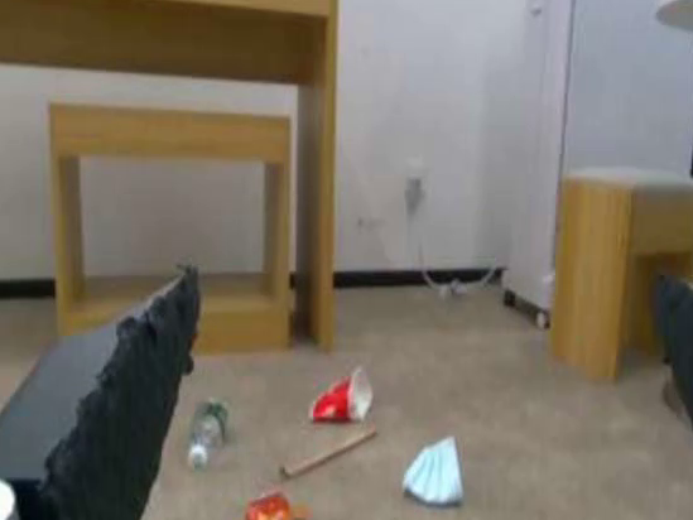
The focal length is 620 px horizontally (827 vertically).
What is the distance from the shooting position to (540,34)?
1924 mm

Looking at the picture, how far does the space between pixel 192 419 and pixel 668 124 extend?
5.352 feet

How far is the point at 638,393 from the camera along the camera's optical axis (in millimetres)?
1459

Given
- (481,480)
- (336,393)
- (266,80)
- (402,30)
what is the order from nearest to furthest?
(481,480)
(336,393)
(266,80)
(402,30)

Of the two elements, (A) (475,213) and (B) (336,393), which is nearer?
(B) (336,393)

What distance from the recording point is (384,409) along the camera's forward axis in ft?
4.35

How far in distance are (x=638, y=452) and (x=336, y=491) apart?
63.3 cm

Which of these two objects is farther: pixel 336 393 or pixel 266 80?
pixel 266 80

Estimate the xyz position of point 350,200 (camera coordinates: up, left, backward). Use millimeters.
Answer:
(164, -18, -2270)

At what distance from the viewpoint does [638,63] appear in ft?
6.11

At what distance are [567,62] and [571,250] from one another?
0.47 m

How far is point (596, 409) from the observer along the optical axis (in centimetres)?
137.2

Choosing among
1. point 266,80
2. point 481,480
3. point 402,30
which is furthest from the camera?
point 402,30

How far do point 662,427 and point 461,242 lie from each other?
1.18 metres

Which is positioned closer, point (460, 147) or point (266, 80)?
point (266, 80)

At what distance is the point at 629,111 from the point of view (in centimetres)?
188.2

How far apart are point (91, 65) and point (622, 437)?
60.36 inches

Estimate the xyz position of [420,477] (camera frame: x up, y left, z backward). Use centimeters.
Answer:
(-27.4, -12.5, -99.7)

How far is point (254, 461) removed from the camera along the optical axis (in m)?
1.10

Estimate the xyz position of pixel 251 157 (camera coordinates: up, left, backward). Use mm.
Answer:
(193, 236, -1563)

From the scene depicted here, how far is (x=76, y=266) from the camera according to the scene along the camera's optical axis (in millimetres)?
1666

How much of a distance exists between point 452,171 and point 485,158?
0.14 metres

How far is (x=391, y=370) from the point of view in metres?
1.53
